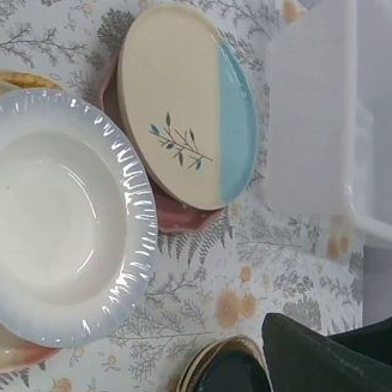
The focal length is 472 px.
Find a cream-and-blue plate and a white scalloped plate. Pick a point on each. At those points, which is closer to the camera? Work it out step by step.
Cream-and-blue plate: at (186, 105), depth ≈ 47.0 cm
White scalloped plate: at (48, 218), depth ≈ 35.6 cm
Compare the depths: 35.6 < 47.0
Closer to the camera: white scalloped plate
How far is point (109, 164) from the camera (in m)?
0.371
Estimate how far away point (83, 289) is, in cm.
35.6
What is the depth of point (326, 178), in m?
0.515
